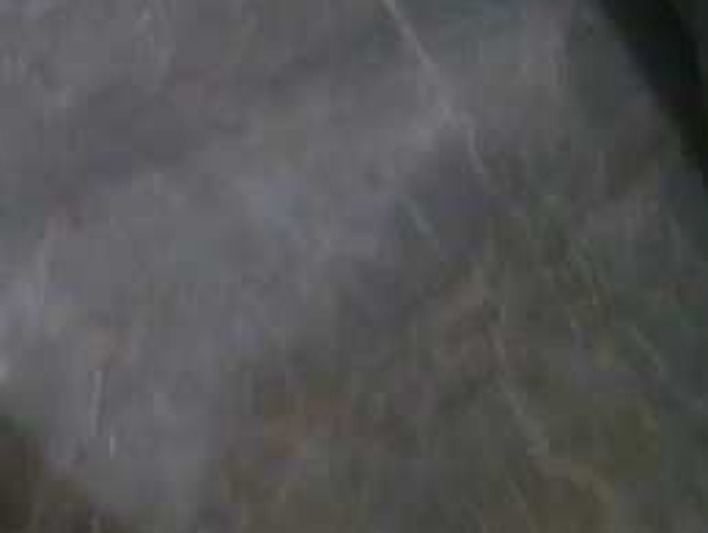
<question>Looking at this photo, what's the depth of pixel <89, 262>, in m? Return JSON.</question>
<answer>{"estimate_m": 0.155}</answer>
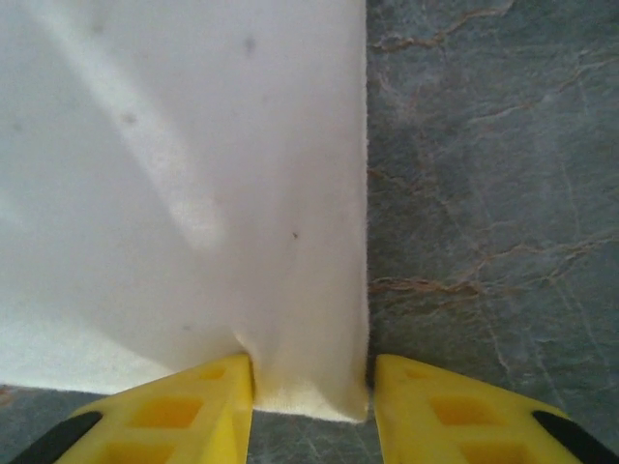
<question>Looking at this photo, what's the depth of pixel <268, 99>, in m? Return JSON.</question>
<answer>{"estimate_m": 0.086}</answer>
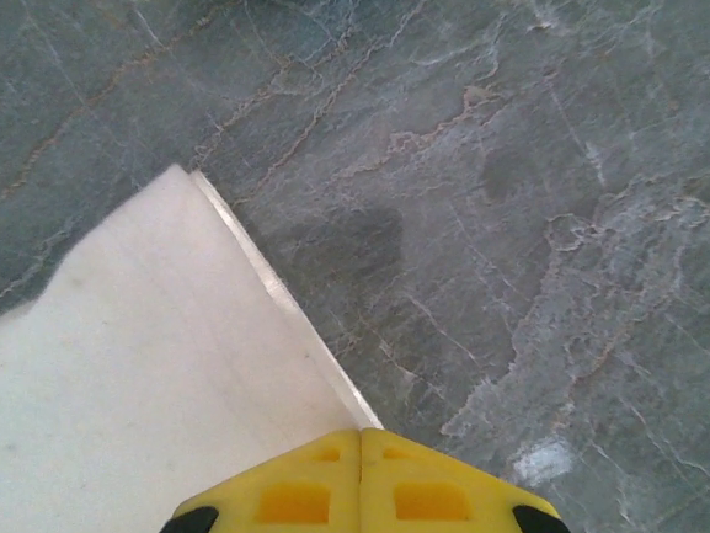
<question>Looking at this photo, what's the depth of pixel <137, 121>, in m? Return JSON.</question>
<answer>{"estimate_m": 0.129}</answer>
